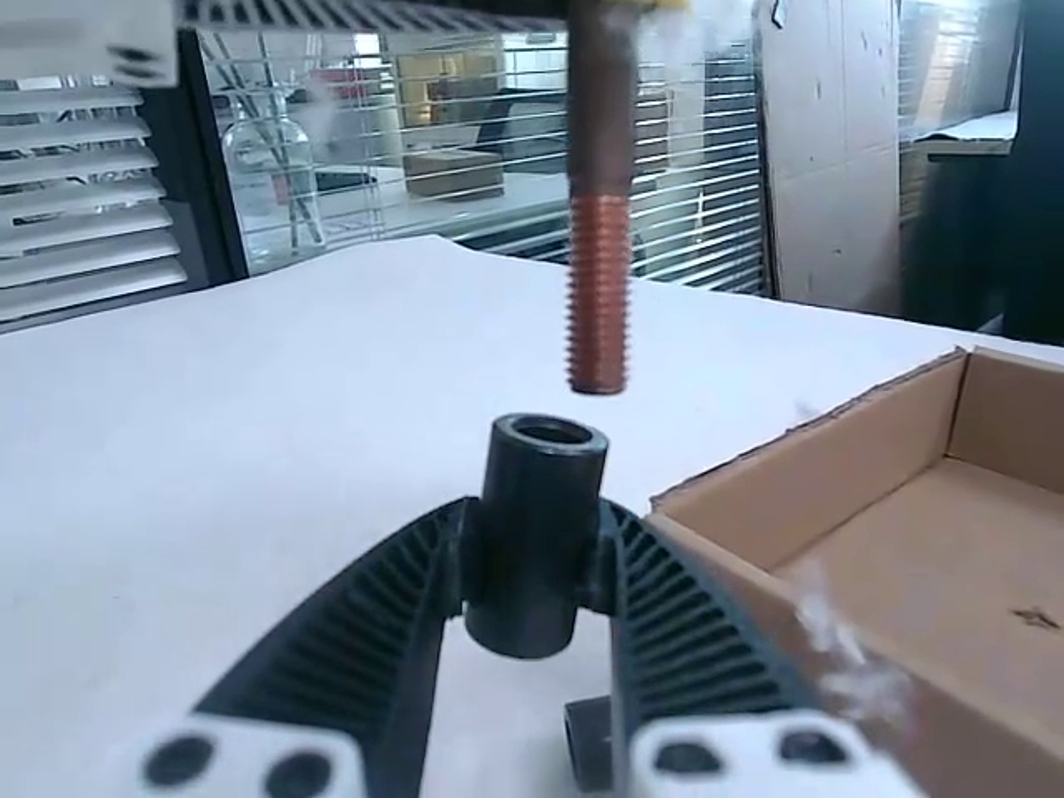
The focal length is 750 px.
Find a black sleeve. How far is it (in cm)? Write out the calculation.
Location: (536, 529)
Endpoints: (520, 658), (552, 416)
Span in the image = sqrt((552 - 520)^2 + (658 - 416)^2) = 244 px
Actual span ≈ 3.8 cm
Depth = focal length * actual span / span in the image = 750 * 3.8 / 244 = 11.7 cm
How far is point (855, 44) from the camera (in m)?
1.113
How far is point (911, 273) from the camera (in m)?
1.495
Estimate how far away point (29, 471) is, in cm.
30.7
